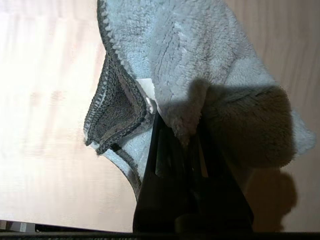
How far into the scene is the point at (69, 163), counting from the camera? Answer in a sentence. The point at (69, 163) appears at a camera distance of 216 millimetres.
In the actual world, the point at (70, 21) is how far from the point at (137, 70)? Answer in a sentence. The point at (70, 21) and the point at (137, 70) sit about 127 millimetres from each other.
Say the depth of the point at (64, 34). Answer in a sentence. The point at (64, 34) sits 206 millimetres from the camera.
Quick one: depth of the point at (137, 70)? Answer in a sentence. Along the camera's viewing axis, the point at (137, 70) is 124 millimetres out.
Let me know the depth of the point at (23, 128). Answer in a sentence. From where the picture was taken, the point at (23, 128) is about 214 millimetres away.
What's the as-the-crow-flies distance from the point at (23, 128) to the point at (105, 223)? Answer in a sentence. In the real scene, the point at (23, 128) and the point at (105, 223) are separated by 126 millimetres, point to point.
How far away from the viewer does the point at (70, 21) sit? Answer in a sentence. The picture puts the point at (70, 21) at a depth of 205 millimetres.
